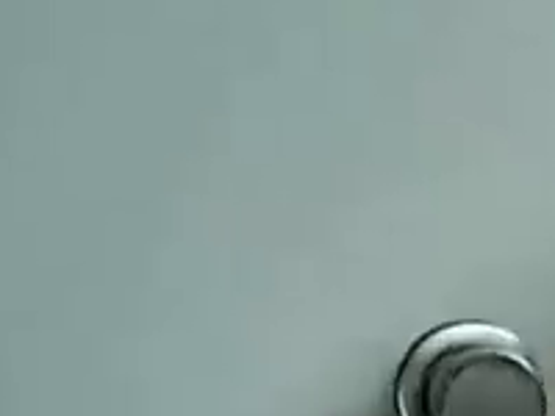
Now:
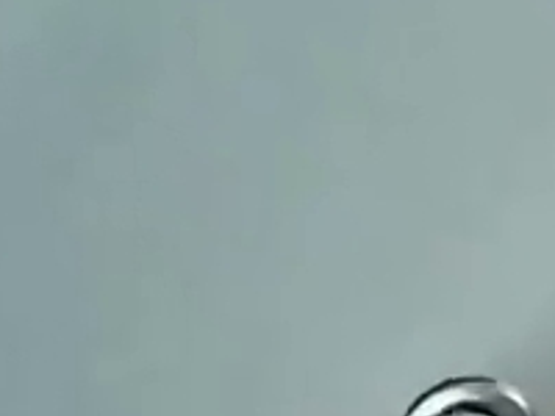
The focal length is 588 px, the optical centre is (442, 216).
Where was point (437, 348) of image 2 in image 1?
[426, 291]
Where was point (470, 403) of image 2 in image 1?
[472, 346]
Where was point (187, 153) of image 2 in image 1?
[187, 56]
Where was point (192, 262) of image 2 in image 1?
[180, 169]
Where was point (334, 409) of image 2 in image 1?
[317, 340]
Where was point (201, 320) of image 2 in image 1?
[182, 231]
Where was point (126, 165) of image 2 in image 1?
[118, 59]
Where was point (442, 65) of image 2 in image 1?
[469, 10]
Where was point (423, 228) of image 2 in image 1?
[431, 167]
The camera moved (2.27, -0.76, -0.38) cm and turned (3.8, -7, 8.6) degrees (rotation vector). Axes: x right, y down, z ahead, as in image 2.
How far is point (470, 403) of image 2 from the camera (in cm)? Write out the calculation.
In image 1: (472, 346)
Lens distortion: too large to triangulate
Depth by eye ≈ 14.8 cm
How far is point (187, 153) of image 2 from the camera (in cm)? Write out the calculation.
In image 1: (187, 56)
Lens distortion: too large to triangulate
Depth by eye ≈ 20.1 cm
